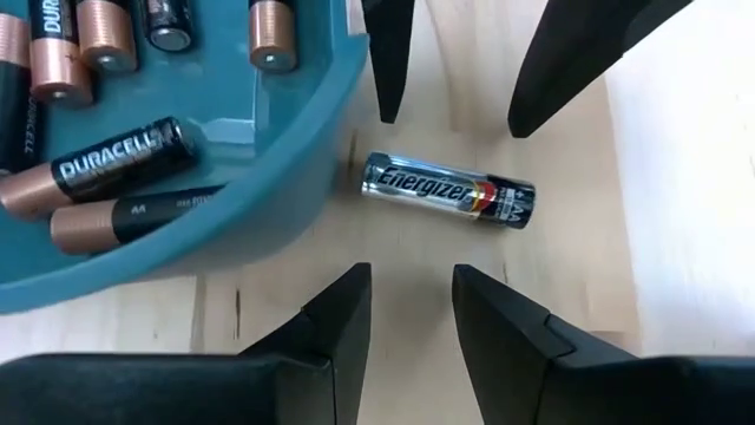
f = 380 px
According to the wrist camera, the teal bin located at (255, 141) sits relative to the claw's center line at 36 mm up.
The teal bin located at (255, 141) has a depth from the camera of 122 mm.
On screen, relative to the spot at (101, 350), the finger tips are higher.
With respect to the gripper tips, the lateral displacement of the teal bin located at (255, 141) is 51 mm to the left.
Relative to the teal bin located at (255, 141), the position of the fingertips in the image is lower.
